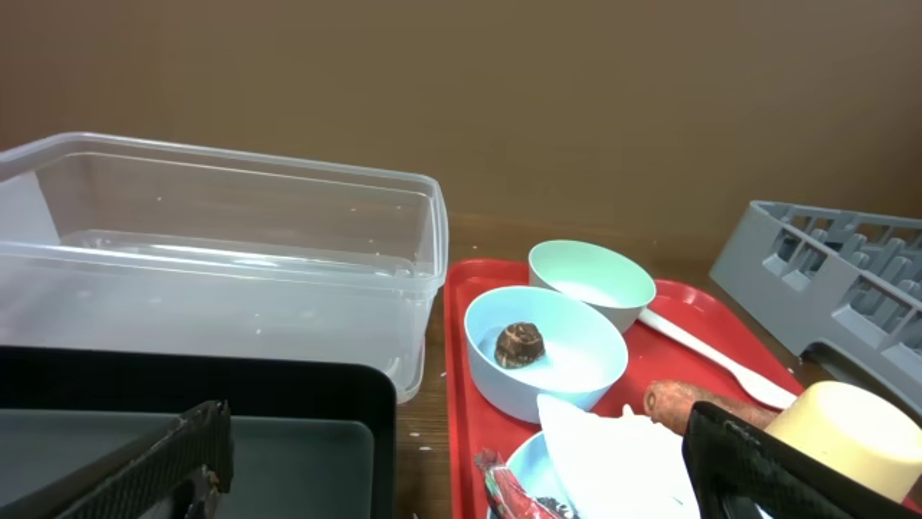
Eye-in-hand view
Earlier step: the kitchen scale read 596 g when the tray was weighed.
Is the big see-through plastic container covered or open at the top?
The clear plastic container is open at the top.
The distance from the gripper fingertips to the empty bowl near column 591, row 281 is what? (Unit: millimeters) Leave out the unit.
402
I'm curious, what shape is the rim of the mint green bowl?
Round
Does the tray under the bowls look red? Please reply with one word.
Yes
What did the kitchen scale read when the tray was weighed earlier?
The kitchen scale read 596 g.
